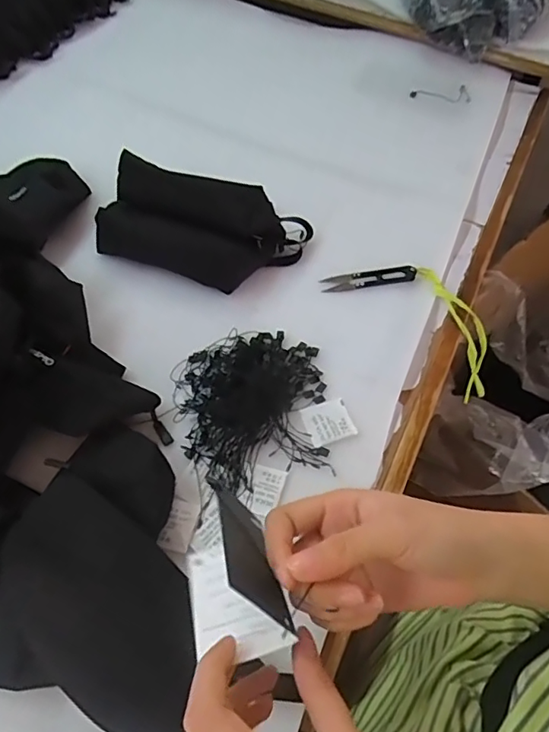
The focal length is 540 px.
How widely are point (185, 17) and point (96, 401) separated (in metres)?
0.69

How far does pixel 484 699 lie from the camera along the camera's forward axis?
0.33 metres

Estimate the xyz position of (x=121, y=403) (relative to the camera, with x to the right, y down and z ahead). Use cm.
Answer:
(-13.1, 3.2, 45.8)

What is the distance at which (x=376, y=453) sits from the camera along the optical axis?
0.47 m

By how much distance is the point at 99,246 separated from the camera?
22.72 inches

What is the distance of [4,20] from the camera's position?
0.74 meters

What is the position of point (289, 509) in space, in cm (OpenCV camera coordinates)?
(0.8, 7.8, 29.0)

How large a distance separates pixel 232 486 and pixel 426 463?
303mm

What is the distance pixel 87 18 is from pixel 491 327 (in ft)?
2.58

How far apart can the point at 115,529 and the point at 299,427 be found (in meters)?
0.18

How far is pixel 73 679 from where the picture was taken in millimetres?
333

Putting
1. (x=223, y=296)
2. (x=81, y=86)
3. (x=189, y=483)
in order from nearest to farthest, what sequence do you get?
(x=189, y=483) < (x=223, y=296) < (x=81, y=86)

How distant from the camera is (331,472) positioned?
45.9 centimetres

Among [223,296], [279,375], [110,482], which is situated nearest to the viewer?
[110,482]

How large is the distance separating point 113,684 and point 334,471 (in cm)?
22.5

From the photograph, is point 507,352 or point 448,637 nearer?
point 448,637

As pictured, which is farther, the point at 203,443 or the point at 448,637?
the point at 203,443

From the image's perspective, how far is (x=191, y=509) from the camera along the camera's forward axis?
0.43 m

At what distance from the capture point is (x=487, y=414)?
2.224ft

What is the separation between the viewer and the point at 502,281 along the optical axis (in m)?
0.83

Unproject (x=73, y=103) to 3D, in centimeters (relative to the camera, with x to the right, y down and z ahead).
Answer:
(-27.3, -35.6, 72.7)

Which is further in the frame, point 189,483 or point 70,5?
point 70,5

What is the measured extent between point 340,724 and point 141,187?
1.614 ft
